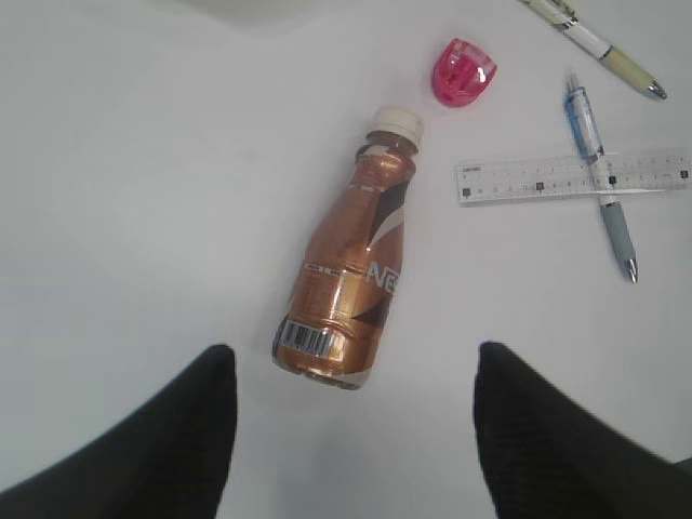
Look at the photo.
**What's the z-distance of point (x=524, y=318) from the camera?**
353 mm

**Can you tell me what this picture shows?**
A white surface holds a brown bottle with a white cap, a small pink object, a clear ruler and two pens, with two dark gripper fingers at the bottom of the view.

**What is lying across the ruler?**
A pen with a blue and grey barrel is lying across the ruler.

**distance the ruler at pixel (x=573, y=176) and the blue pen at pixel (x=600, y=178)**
18 mm

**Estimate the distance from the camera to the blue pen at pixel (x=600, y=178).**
363 mm

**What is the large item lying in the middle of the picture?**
It is a shiny brown drink bottle with a pale cap.

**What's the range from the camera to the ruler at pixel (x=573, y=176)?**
364 mm

